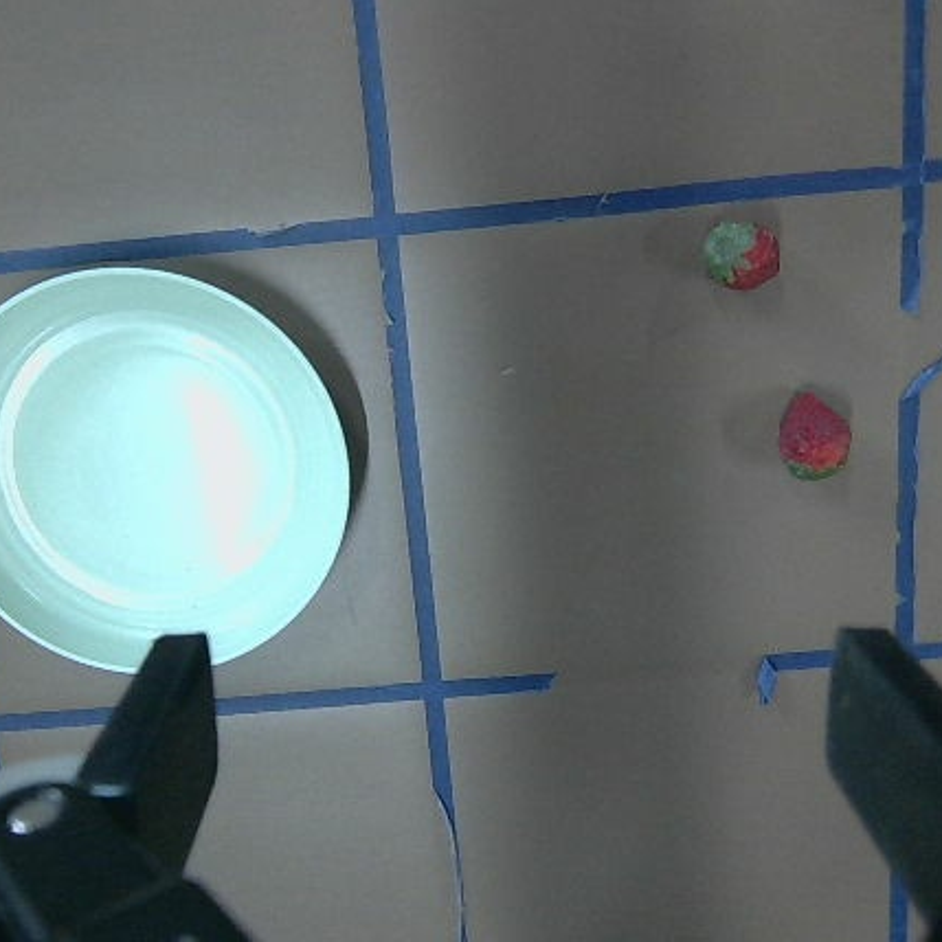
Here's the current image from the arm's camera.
**Question:** Which way must the strawberry at 815,438 move to reach the plate at 137,468, left or right?
Options: right | left
**Answer:** left

**Question:** Is the strawberry at 815,438 wider than 10 mm across?
Options: Yes | No
**Answer:** Yes

